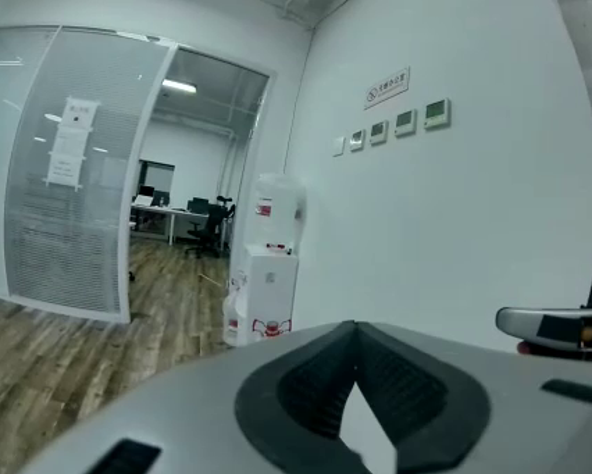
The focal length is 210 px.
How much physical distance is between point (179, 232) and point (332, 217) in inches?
178.27

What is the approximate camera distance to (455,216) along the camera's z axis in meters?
0.43

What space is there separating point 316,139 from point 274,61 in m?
1.20

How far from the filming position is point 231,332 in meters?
1.61

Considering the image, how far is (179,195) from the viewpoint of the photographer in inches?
180.66

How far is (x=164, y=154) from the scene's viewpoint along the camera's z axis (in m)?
4.31

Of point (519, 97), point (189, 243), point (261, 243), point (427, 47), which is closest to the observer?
point (519, 97)

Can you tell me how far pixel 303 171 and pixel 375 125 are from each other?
0.68 metres

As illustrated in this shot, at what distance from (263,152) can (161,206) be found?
376.9 centimetres

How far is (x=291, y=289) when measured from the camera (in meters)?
1.30

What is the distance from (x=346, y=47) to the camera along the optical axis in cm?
103.4

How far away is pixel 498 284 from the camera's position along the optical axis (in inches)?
12.60

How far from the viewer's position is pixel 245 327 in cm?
124.5

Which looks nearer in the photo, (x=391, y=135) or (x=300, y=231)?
(x=391, y=135)

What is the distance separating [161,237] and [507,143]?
5495 millimetres

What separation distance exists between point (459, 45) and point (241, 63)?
1860 millimetres

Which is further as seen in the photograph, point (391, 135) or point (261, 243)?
point (261, 243)

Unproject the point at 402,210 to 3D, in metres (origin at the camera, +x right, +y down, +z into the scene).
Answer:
(0.332, -0.082, 0.602)

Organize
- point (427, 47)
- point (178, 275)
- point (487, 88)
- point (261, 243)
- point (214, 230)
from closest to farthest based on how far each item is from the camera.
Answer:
1. point (487, 88)
2. point (427, 47)
3. point (261, 243)
4. point (178, 275)
5. point (214, 230)

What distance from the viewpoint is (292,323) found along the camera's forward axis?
1.32m

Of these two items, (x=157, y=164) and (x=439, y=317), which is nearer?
(x=439, y=317)

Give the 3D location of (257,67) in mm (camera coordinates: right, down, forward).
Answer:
(-435, -1539, 1650)

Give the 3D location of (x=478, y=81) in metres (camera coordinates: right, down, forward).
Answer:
(0.471, -0.430, 0.341)
